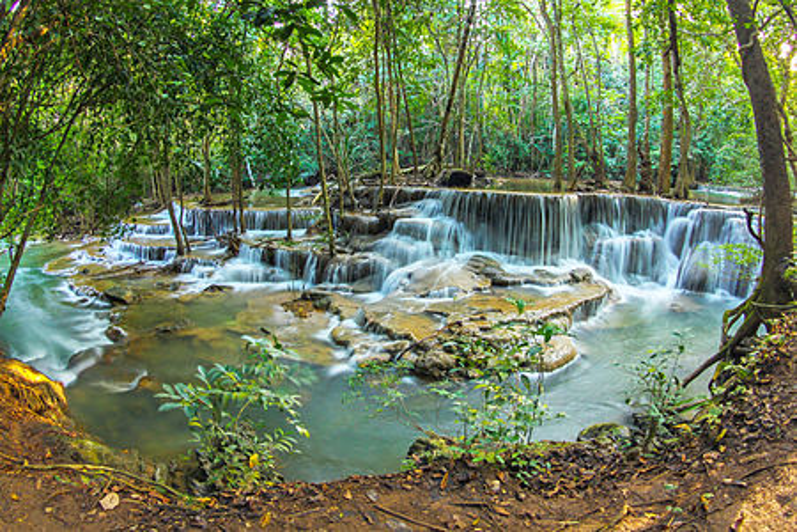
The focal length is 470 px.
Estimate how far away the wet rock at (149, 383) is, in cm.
623.0
